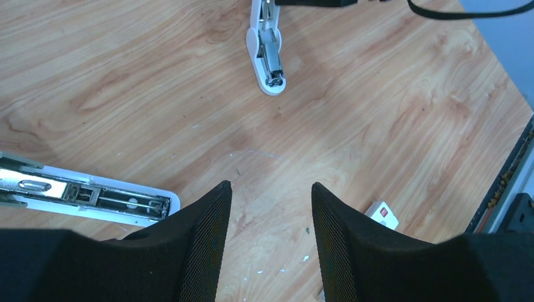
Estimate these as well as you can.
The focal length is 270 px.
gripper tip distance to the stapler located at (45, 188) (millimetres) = 136
